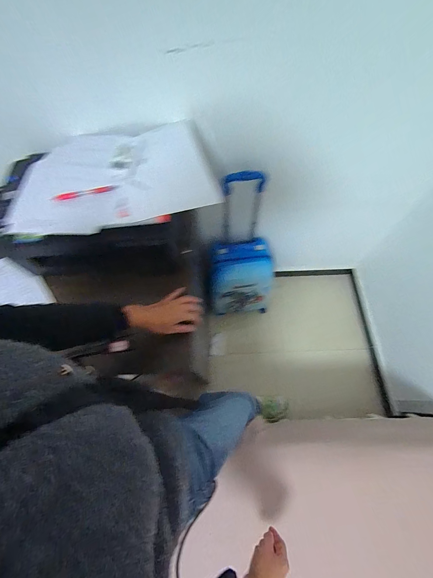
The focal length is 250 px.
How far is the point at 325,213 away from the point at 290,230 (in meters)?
0.16

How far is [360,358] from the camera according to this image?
4.042 feet

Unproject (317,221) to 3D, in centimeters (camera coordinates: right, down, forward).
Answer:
(44.4, -29.9, 112.3)

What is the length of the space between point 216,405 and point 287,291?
88.8 centimetres

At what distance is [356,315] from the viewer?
4.438 ft

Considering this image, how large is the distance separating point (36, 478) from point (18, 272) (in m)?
0.69

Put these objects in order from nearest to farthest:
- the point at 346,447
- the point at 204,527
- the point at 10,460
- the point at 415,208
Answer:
1. the point at 10,460
2. the point at 204,527
3. the point at 346,447
4. the point at 415,208

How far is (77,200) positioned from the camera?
1.879 feet

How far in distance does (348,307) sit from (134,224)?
1.23 m

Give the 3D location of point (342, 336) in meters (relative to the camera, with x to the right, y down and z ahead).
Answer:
(0.644, 0.243, 1.302)

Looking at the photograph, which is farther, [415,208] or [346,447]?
[415,208]

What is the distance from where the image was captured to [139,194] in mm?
583

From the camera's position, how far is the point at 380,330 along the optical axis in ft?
3.94

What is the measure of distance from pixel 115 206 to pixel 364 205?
955 mm

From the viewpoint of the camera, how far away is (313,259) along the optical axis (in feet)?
4.23

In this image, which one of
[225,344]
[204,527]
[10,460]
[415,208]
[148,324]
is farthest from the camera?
[225,344]

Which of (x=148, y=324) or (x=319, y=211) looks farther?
(x=319, y=211)

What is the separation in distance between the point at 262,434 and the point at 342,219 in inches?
35.56

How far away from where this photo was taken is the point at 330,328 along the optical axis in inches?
52.45

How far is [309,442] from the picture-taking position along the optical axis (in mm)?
713

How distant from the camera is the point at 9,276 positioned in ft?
2.25

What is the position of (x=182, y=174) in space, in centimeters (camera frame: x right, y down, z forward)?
(-8.0, -26.5, 58.9)
